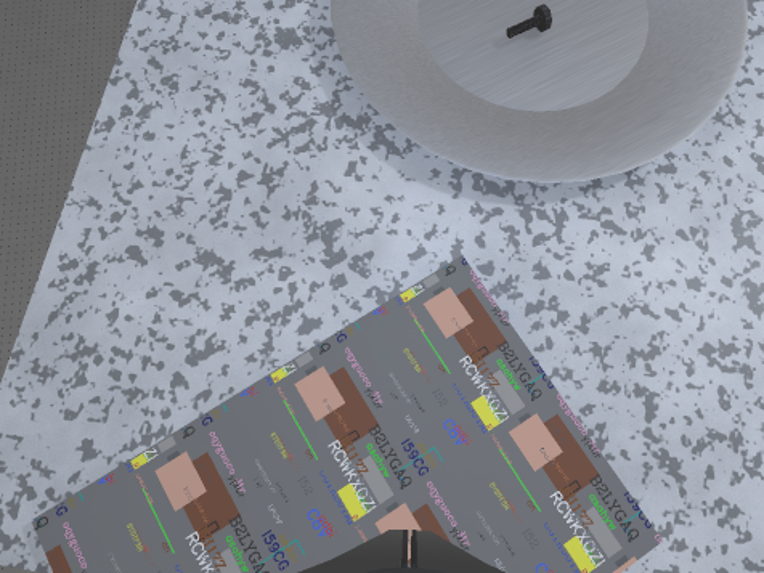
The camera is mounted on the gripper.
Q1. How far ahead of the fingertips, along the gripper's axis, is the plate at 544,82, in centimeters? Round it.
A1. 13 cm

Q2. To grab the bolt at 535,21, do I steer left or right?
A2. right

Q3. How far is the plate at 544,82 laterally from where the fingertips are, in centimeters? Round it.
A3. right 8 cm

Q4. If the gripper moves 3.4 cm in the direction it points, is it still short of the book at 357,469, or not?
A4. yes

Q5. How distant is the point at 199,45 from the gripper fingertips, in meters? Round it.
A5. 0.31 m

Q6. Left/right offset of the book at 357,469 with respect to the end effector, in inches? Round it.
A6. left 1 in

